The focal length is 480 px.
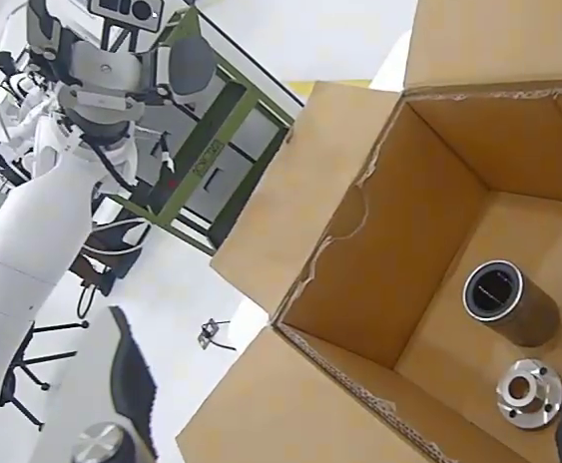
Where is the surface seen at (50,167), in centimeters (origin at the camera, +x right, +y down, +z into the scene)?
(-22.8, -6.2, 52.8)

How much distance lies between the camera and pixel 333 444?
0.917 feet

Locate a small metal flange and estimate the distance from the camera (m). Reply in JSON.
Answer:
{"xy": [526, 393], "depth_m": 0.345}

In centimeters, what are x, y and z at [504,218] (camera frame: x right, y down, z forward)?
(21.8, -1.6, 45.0)

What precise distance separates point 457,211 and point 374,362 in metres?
0.173

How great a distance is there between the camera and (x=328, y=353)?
1.236ft

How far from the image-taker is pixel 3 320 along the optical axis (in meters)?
0.520

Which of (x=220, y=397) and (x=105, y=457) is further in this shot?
(x=220, y=397)

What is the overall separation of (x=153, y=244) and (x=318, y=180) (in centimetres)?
307.2

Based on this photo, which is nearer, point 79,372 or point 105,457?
point 105,457

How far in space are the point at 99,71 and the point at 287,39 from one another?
2.942 metres

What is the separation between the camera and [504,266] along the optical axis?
0.341 metres

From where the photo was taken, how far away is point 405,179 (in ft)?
1.400

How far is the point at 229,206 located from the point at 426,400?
1994 millimetres

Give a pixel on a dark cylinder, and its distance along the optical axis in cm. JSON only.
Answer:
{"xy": [510, 302], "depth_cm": 32.3}

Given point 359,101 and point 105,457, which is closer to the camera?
point 105,457

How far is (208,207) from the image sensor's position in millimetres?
2293

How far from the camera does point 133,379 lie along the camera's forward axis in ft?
0.352

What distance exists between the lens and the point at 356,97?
0.462 metres
